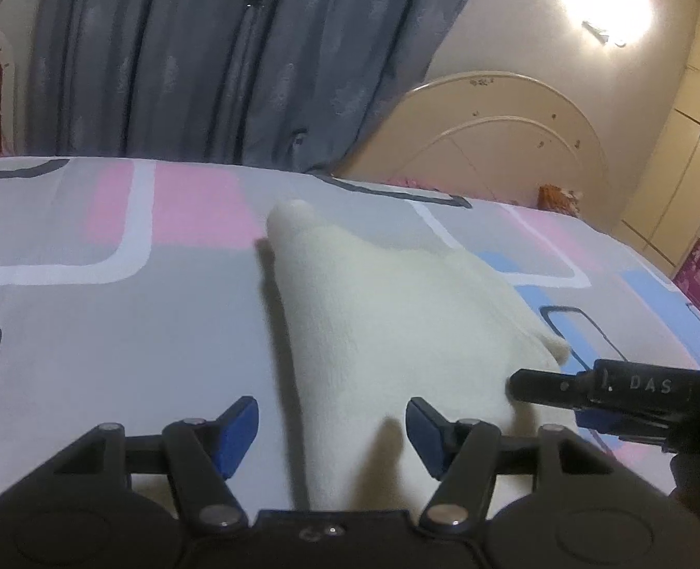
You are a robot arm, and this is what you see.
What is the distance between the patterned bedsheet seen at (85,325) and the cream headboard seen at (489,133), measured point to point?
163.4 centimetres
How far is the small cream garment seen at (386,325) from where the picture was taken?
20.2 centimetres
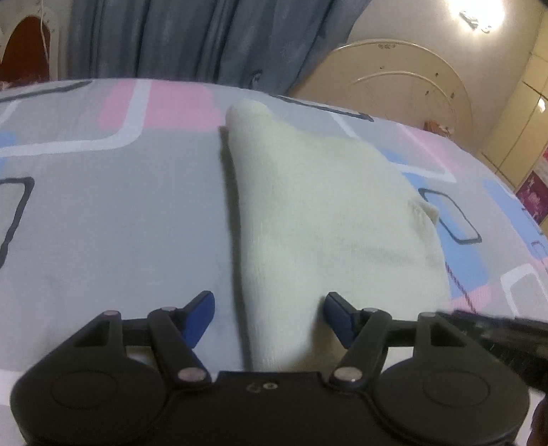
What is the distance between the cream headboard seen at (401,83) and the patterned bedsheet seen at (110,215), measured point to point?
170.2 centimetres
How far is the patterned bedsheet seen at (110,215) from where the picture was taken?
16.9 centimetres
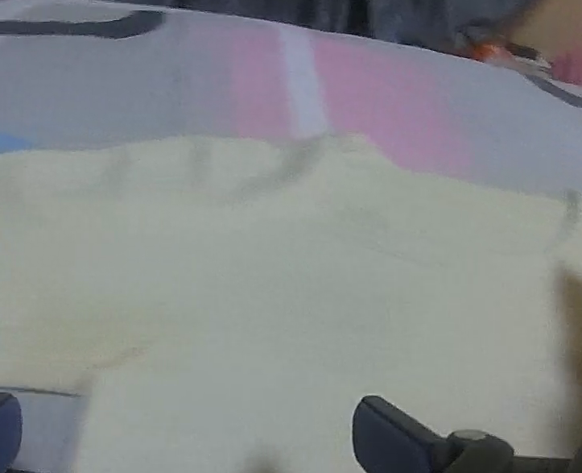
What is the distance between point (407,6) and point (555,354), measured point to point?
107.4 centimetres
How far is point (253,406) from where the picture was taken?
21.9 centimetres
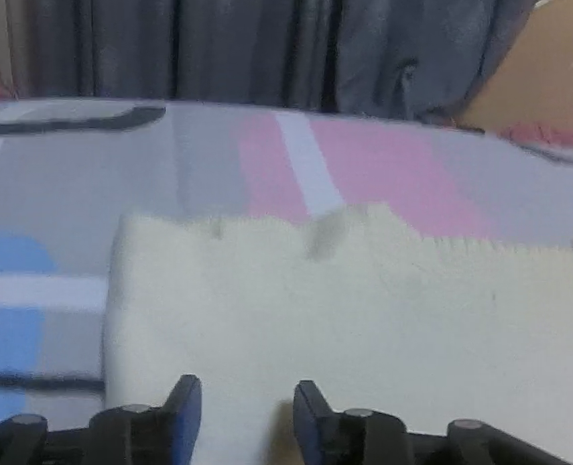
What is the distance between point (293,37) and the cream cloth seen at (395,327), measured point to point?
108.2 centimetres
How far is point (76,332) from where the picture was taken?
19.0 centimetres
